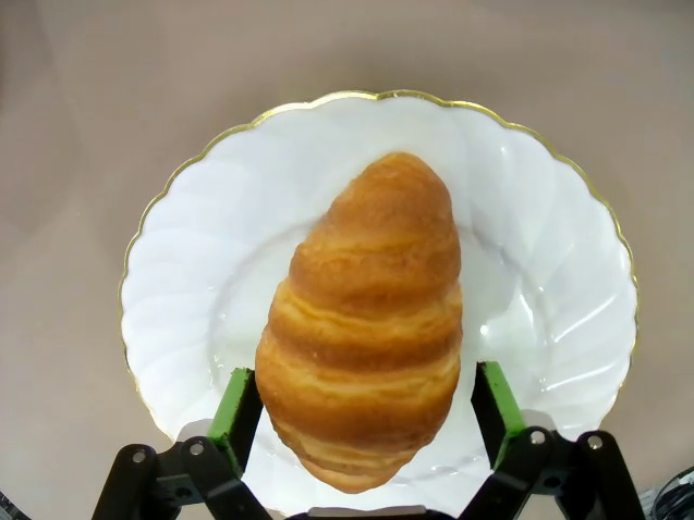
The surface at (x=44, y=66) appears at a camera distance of 4.7 in.
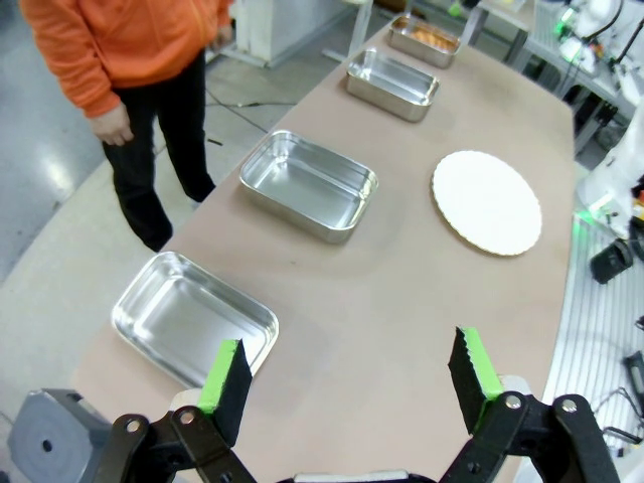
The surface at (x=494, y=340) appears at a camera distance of 19.4 in.
